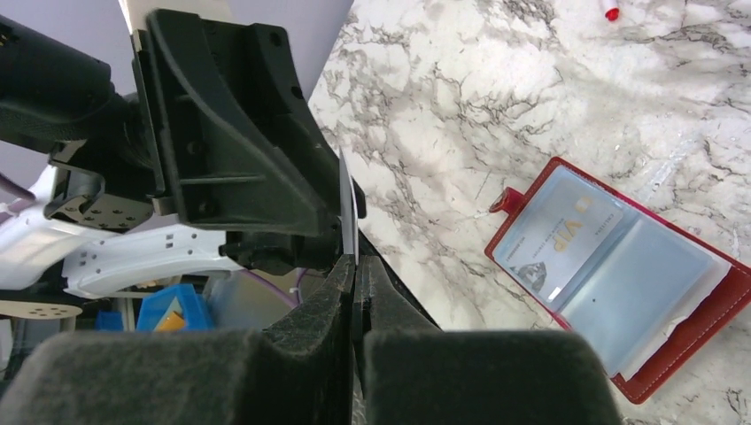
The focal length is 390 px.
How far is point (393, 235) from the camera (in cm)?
44.8
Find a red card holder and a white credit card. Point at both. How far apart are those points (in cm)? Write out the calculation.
Red card holder: pixel (728, 298), depth ≈ 21.0 cm
White credit card: pixel (569, 217), depth ≈ 29.0 cm
Offset across the image ≈ 6.5 cm
Depth offset = 29.0 - 21.0 = 8.0 cm
Straight-line distance = sqrt(offset across the image^2 + depth offset^2) = sqrt(6.5^2 + 8.0^2) = 10.3 cm
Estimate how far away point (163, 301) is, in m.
0.822
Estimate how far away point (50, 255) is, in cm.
35.7
